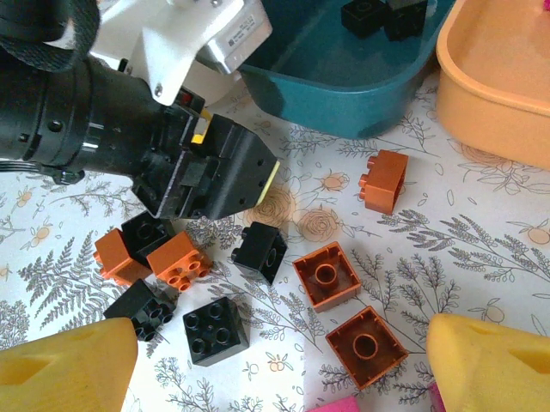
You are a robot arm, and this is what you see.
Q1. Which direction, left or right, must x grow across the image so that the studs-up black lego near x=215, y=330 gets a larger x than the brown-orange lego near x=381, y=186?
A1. Left

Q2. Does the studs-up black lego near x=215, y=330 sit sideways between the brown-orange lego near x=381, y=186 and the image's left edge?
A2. Yes

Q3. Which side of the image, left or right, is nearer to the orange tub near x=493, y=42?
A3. Right

